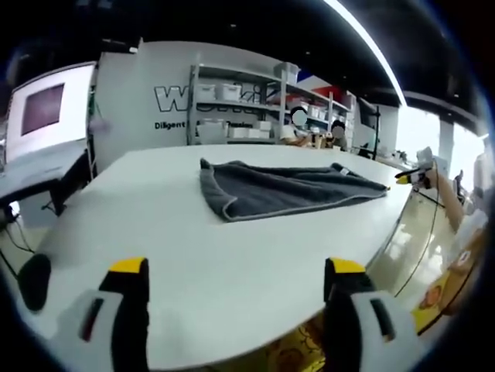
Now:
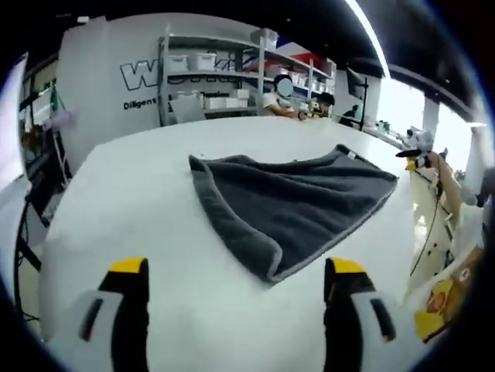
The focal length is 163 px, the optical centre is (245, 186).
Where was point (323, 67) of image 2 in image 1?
[343, 100]
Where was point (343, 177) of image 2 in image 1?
[325, 182]
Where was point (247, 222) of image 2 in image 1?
[227, 193]
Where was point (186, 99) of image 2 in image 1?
[211, 126]
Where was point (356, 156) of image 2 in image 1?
[349, 172]
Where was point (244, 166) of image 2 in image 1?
[237, 166]
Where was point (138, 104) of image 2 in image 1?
[168, 125]
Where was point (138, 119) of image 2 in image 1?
[167, 139]
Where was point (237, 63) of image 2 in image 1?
[262, 96]
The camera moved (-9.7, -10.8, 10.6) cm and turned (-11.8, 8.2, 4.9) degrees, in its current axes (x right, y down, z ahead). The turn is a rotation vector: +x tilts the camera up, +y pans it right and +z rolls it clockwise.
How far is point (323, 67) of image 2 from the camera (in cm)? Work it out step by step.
Match in image 1: (343, 100)
Lens distortion: too large to triangulate
Estimated depth ≈ 366.5 cm
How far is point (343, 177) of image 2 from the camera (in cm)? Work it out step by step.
Match in image 1: (325, 182)
Lens distortion: too large to triangulate
Estimated depth ≈ 39.8 cm
